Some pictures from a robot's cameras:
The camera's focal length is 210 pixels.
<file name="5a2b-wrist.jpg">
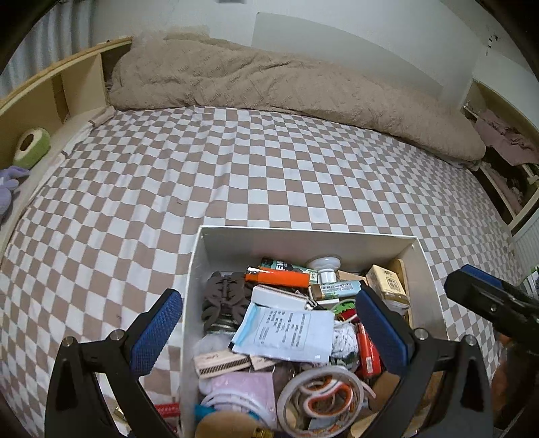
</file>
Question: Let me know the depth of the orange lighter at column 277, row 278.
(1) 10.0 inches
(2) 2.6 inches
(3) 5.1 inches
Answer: 1

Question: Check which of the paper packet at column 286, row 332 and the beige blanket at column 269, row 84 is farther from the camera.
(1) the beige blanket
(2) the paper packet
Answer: 1

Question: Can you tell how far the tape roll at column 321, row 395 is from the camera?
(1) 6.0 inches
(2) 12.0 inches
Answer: 1

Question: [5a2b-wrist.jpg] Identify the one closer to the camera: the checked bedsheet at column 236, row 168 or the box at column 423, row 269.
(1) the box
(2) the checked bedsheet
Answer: 1

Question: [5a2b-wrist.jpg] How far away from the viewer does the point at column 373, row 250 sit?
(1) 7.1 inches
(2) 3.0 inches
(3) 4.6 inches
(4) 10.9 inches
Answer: 4

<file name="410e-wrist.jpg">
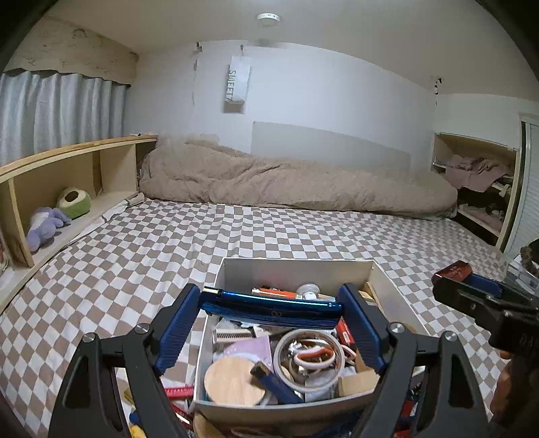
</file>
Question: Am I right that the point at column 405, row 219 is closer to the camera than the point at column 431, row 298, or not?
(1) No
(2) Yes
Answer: 1

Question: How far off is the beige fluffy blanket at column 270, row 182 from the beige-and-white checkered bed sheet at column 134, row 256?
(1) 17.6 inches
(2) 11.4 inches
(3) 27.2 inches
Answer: 3

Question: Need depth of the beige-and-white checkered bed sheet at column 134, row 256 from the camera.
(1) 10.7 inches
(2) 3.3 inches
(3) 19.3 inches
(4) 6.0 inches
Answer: 3

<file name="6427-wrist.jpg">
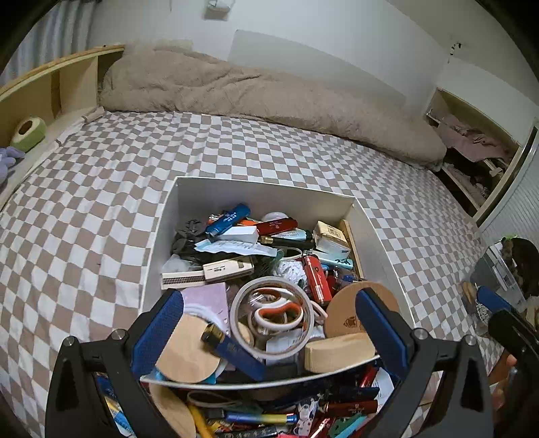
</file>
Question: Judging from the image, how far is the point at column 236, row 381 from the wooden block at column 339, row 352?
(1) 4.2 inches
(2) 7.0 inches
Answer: 1

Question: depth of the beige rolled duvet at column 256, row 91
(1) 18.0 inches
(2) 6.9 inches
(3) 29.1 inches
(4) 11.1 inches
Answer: 3

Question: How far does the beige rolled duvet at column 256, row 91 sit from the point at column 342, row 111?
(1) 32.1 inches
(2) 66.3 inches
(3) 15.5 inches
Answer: 3

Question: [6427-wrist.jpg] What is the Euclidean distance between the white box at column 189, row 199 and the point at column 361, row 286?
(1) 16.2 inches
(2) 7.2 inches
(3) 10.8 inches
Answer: 3

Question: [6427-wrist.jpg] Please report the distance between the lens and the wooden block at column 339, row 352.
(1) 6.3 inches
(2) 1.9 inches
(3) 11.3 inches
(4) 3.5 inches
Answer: 1

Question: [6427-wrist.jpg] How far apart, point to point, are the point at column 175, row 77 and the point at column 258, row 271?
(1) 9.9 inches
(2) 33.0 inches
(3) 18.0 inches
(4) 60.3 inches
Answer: 2

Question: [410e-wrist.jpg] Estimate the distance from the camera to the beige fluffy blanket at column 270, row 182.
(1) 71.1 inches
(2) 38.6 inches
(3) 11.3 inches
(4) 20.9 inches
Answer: 2

